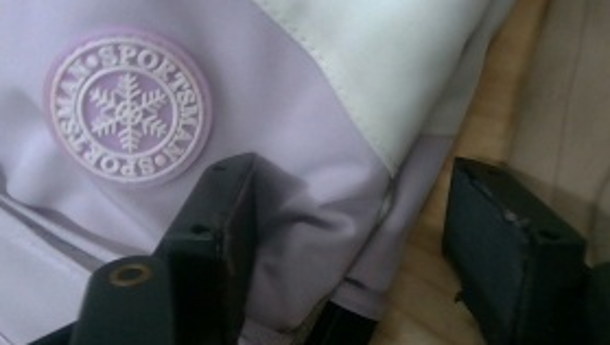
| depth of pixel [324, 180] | 9.3 centimetres |
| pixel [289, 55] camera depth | 9.6 centimetres |
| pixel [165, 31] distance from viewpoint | 9.5 centimetres |
